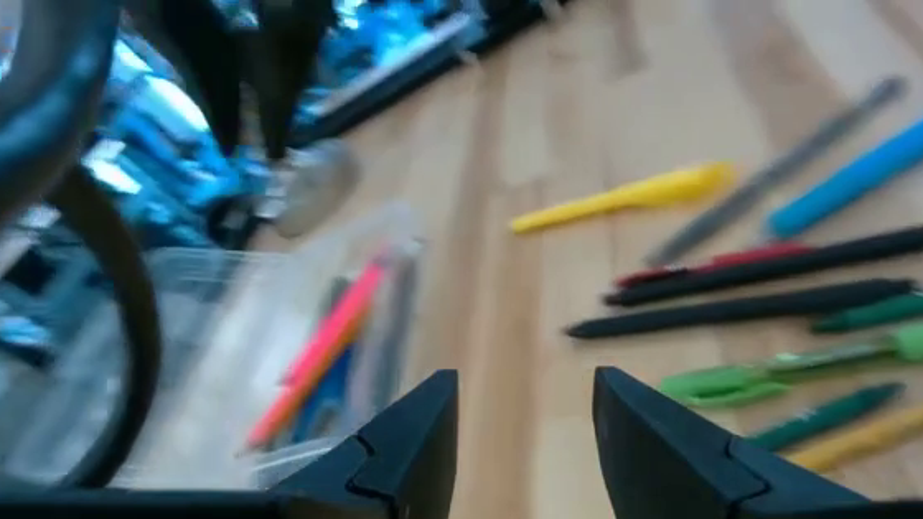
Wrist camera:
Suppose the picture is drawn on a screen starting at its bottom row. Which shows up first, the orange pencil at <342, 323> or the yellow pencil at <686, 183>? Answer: the orange pencil
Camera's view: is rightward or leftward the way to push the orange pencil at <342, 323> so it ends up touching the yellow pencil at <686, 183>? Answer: rightward
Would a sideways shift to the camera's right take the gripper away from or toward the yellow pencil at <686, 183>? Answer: toward
